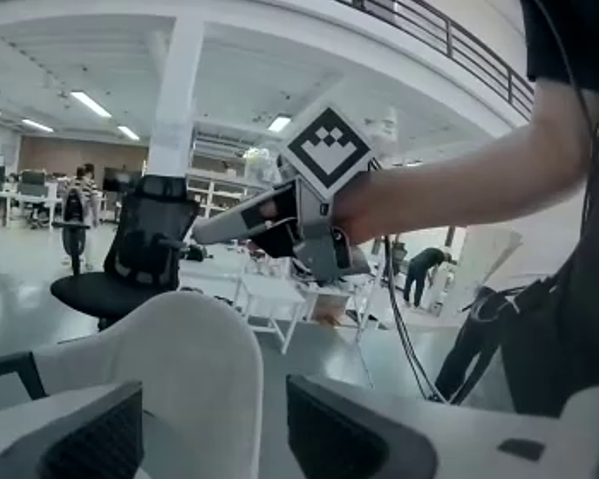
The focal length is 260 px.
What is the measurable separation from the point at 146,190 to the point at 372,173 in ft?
5.214

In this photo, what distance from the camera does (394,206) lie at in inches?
10.41

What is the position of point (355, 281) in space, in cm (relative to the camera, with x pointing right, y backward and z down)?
(51.0, -240.6, 37.5)

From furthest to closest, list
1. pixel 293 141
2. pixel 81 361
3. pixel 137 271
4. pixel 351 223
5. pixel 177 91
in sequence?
pixel 177 91, pixel 137 271, pixel 81 361, pixel 351 223, pixel 293 141

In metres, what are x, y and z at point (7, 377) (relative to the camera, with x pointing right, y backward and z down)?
(-1.252, -0.575, 0.650)

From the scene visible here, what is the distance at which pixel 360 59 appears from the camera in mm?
1963

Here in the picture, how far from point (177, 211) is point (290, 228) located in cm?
139.3

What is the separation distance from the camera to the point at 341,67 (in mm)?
2079

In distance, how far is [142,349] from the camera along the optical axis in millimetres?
381

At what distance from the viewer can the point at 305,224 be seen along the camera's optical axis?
0.775 feet

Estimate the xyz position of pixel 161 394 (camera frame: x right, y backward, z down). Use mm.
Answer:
(-227, -365, 281)

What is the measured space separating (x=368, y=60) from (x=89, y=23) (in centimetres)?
236.5

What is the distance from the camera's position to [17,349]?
743 millimetres

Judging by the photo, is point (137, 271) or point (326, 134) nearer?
point (326, 134)

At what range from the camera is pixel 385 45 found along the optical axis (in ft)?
6.526

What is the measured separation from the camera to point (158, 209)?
1.406 meters

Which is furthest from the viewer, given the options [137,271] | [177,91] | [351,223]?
[177,91]

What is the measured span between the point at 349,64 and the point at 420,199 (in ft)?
7.469

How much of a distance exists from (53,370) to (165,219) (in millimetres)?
1212

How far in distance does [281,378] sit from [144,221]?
4.207ft

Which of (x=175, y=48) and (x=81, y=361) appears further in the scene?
(x=175, y=48)

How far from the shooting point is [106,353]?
0.363 meters

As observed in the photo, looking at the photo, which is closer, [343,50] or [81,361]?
[81,361]
